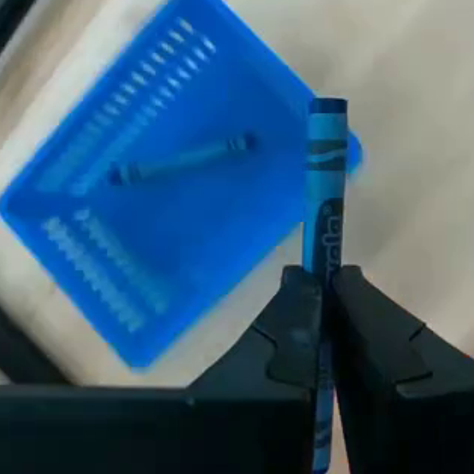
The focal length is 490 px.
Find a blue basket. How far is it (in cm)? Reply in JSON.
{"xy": [157, 227], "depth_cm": 28.8}
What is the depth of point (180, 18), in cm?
22.6
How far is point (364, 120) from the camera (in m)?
0.259
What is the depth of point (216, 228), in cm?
28.0
